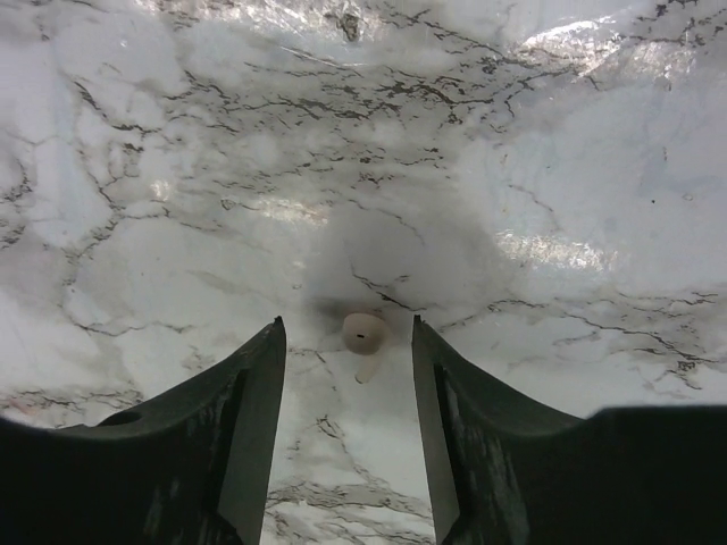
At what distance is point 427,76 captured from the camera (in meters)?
0.130

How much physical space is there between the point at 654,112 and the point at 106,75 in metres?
0.169

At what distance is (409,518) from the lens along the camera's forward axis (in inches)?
8.17

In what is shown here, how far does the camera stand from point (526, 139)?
133 millimetres

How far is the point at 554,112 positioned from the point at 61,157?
0.167 metres

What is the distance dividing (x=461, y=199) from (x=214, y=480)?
0.348ft

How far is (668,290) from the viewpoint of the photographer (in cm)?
14.6

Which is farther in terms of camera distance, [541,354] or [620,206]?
[541,354]

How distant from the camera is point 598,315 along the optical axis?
0.153 m

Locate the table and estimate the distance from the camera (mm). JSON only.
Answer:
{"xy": [170, 170], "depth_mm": 154}

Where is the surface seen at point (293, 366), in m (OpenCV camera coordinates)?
(-0.030, 0.037, 0.181)

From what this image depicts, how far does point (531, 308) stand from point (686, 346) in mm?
55

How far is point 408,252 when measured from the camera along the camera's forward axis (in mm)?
154

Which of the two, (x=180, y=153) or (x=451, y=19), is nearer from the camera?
(x=451, y=19)

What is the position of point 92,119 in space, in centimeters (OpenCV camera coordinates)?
(-9.4, -5.3, 15.1)

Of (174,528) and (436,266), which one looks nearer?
(174,528)

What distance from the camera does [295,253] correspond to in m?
0.160

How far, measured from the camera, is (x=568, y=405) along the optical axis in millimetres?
170
